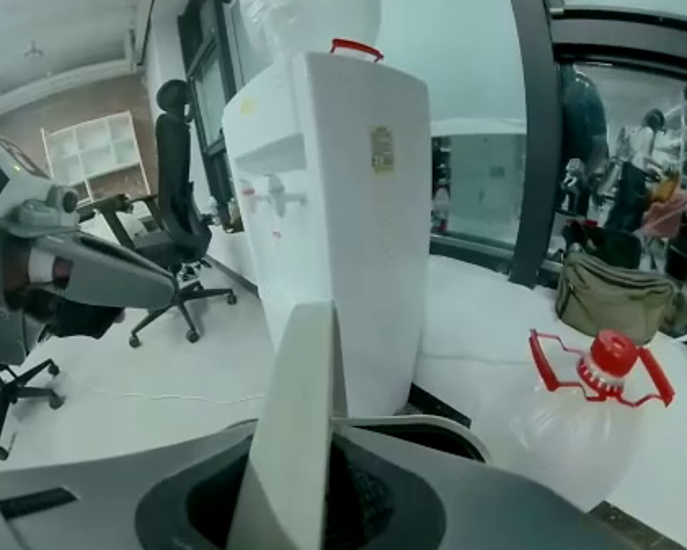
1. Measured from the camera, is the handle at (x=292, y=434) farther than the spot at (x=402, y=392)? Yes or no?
no
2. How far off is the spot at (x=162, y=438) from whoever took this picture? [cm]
~58 centimeters
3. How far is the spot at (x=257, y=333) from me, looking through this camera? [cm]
~114 centimeters
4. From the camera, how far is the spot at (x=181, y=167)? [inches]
~40 inches
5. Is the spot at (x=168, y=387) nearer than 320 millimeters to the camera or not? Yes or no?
no
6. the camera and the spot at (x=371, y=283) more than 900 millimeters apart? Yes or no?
no
